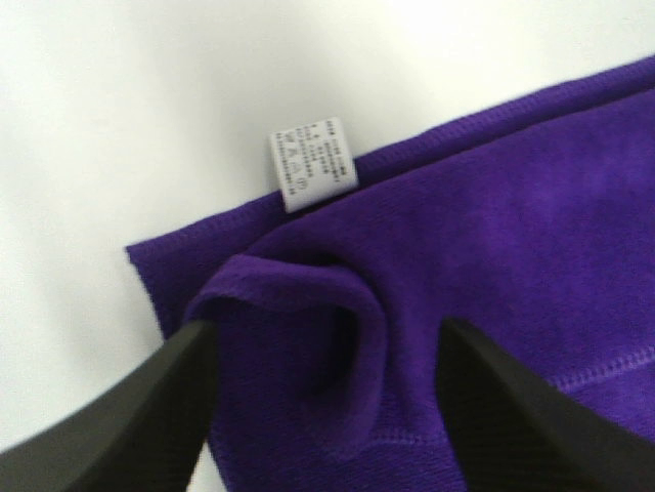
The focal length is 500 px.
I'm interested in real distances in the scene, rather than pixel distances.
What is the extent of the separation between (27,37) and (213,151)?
7.2 centimetres

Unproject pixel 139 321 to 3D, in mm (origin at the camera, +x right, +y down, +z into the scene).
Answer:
(-61, 32, 166)

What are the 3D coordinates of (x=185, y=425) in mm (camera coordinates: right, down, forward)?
(-27, 39, 99)

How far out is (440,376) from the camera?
0.391 feet

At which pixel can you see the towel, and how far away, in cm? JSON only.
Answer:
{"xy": [491, 257], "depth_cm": 17.2}

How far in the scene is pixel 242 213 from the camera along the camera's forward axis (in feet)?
0.56

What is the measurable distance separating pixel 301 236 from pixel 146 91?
7.3 centimetres

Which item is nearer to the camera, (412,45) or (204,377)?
(204,377)

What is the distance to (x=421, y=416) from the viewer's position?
165 millimetres

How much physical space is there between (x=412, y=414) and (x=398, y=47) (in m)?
0.12

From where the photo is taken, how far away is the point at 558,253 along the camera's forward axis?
0.571 feet

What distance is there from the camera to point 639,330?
0.17m

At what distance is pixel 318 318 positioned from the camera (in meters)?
0.17

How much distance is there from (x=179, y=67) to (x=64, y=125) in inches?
1.67

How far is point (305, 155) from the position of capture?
0.17 metres

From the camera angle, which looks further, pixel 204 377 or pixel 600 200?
pixel 600 200

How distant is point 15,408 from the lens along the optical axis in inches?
6.32
